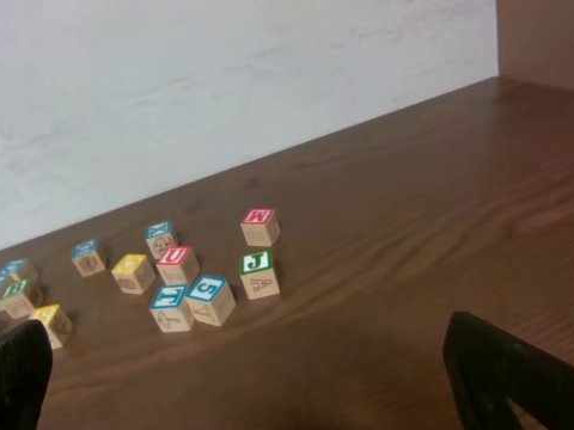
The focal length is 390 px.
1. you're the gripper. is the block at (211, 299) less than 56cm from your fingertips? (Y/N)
Y
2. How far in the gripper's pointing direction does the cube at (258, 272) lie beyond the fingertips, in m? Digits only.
0.218
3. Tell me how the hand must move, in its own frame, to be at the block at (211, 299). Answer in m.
left by 0.026, down by 0.131, forward by 0.197
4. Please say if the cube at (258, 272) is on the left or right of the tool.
right
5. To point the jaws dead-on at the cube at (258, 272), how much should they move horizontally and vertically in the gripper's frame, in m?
right by 0.015, down by 0.119
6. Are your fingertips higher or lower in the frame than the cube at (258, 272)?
lower
